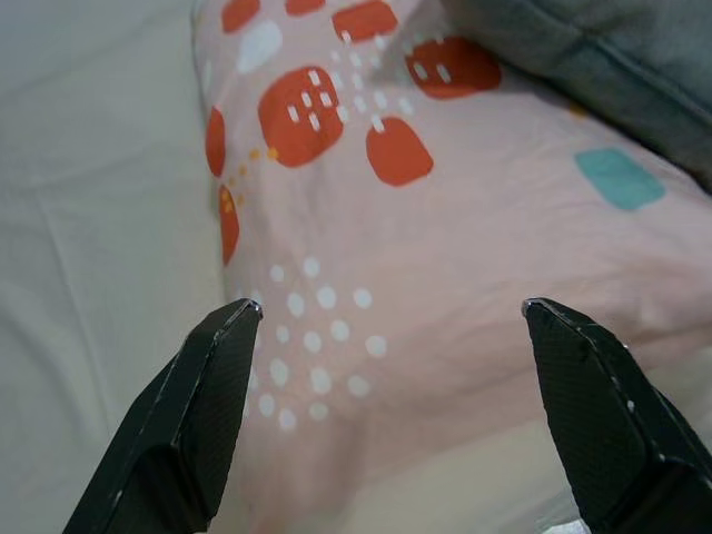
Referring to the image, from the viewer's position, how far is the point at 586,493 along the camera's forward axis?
8.0cm

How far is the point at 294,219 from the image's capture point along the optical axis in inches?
12.05

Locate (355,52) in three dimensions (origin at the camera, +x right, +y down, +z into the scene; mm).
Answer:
(-5, -171, 360)

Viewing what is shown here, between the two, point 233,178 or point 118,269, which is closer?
point 233,178

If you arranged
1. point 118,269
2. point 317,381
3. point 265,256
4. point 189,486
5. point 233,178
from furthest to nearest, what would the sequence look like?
point 118,269, point 233,178, point 265,256, point 317,381, point 189,486

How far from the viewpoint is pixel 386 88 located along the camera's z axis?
13.14 inches

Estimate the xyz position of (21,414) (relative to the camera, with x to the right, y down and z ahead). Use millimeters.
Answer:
(-355, 154, 470)

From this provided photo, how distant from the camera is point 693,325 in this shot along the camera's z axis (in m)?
0.29

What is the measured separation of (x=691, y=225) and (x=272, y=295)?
0.27 metres

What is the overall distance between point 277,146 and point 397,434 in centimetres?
22.1

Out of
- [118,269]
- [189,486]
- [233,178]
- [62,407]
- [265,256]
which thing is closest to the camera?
[189,486]

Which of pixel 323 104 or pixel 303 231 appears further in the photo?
pixel 323 104

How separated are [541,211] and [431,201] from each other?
6.8cm

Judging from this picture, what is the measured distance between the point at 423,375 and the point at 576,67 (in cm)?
21.7

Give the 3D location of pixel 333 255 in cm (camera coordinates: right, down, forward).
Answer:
(-1.8, -0.7, 28.7)

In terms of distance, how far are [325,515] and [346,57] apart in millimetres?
354

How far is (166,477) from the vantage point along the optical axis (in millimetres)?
68

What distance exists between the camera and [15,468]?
0.44m

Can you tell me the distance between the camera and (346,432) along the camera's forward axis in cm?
28.7

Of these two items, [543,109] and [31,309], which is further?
[31,309]

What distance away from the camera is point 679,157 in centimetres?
31.3

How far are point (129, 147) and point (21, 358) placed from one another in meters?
0.29

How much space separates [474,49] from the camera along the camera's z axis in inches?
13.45
